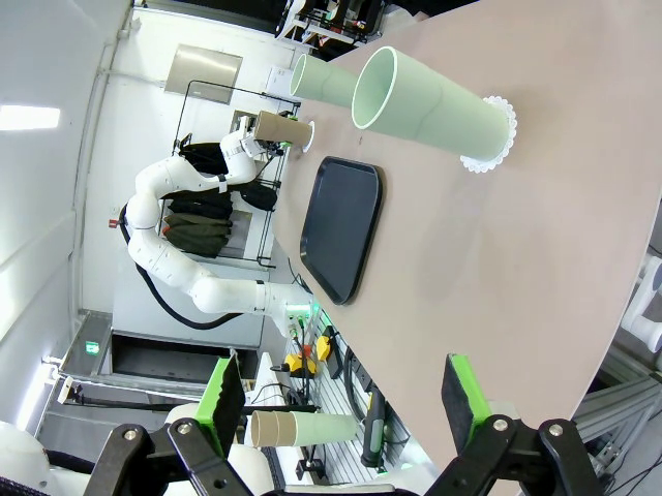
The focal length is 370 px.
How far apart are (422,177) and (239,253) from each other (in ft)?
14.488

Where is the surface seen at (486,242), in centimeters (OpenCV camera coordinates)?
(17.1, -2.0, 39.1)

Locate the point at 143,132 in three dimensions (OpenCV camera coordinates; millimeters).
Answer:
(-2243, -1525, 3908)

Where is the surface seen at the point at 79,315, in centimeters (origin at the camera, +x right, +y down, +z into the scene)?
(-334.3, 72.7, 415.5)

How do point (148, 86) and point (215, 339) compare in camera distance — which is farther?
point (215, 339)

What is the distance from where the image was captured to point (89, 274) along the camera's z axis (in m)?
4.114

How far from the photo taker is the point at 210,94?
4048mm

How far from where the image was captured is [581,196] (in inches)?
11.03

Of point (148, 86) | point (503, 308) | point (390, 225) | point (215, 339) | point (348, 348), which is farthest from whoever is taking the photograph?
point (215, 339)

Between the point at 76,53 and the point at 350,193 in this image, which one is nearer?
the point at 350,193

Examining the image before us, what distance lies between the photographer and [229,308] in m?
1.137

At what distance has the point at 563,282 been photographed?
0.293 metres

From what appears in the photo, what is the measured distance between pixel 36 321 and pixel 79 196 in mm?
1557

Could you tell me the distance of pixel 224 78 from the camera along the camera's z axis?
4.047 meters

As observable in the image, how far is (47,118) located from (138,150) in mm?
1581

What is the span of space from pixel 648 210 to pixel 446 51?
15.47 inches

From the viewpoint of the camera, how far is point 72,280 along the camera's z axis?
380.7 cm

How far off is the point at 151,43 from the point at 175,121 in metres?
1.072

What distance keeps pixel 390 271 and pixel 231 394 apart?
1.501 feet

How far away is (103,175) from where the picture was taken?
386.7 centimetres

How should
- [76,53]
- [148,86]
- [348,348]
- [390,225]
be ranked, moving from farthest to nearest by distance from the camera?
1. [148,86]
2. [76,53]
3. [348,348]
4. [390,225]

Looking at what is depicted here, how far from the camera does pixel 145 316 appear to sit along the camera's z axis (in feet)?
14.436

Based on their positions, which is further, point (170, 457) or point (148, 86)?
point (148, 86)
